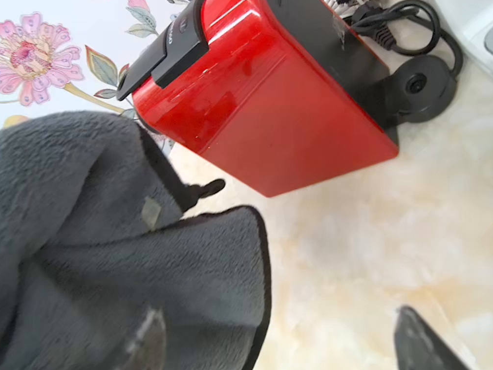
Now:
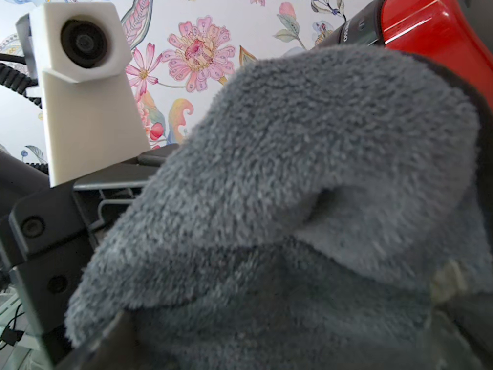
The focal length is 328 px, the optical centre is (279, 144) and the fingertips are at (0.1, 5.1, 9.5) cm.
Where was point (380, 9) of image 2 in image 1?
[199, 8]
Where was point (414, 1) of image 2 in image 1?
[227, 1]
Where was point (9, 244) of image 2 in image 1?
out of view
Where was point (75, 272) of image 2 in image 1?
out of view
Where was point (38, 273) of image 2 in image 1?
out of view
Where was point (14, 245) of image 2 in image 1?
out of view
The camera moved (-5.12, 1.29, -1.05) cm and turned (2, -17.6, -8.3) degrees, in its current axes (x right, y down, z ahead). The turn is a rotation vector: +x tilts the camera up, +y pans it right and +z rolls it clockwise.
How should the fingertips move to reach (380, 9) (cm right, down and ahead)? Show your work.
Same point in image 1: (199, 8)
Lens distortion: small
With the camera's turn undone = (199, 8) rotated by (-2, 17.6, 8.3) degrees = (320, 21)
Parallax in x = 320 - 380 = -60 px
Pixels from centre = 320 - 279 = 41 px
Depth = (focal length * move right - pixels from centre * move ahead) / parallax = (328 * (-5.12) - 41 * (-1.05)) / (-60) = (-1679.36 - (-43.05)) / (-60) = -1636.31 / (-60) = 27.3 cm
Right of the camera ~ 8.4 cm
Down from the camera ~ -10.5 cm
From the fingertips = (right, down, depth) - fingertips = (8.4, -10.5, 27.3) - (0.1, 5.1, 9.5) = (8.3, -15.6, 17.8) cm
Is that point where the fingertips would close? no
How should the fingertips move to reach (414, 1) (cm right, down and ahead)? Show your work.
Same point in image 1: (227, 1)
Lens distortion: small
With the camera's turn undone = (227, 1) rotated by (-2, 17.6, 8.3) degrees = (349, 15)
Parallax in x = 349 - 414 = -65 px
Pixels from centre = 349 - 279 = 70 px
Depth = (focal length * move right - pixels from centre * move ahead) / parallax = (328 * (-5.12) - 70 * (-1.05)) / (-65) = (-1679.36 - (-73.5)) / (-65) = -1605.86 / (-65) = 24.7 cm
Right of the camera ~ 10.2 cm
Down from the camera ~ -10.0 cm
From the fingertips = (right, down, depth) - fingertips = (10.2, -10.0, 24.7) - (0.1, 5.1, 9.5) = (10.1, -15.1, 15.2) cm
Is that point where the fingertips would close? no
